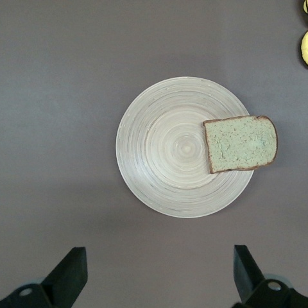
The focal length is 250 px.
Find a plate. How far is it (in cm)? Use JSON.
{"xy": [161, 148], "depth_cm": 55.9}
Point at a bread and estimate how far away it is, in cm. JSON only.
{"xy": [240, 144], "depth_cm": 50.8}
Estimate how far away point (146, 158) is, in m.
0.56
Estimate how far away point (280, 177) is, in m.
0.56
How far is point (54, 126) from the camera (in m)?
0.58
